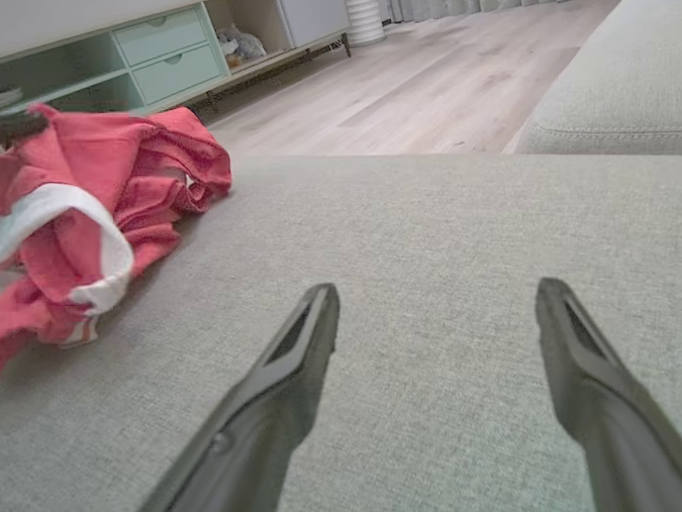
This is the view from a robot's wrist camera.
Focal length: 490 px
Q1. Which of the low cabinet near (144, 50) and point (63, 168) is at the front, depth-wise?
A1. point (63, 168)

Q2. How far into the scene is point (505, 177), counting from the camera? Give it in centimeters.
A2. 31.7

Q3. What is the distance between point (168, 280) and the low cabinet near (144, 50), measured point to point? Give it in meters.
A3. 2.040

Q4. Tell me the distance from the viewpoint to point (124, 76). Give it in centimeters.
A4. 206.4

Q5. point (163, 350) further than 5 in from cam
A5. yes

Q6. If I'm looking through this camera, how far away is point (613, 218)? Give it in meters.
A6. 0.229

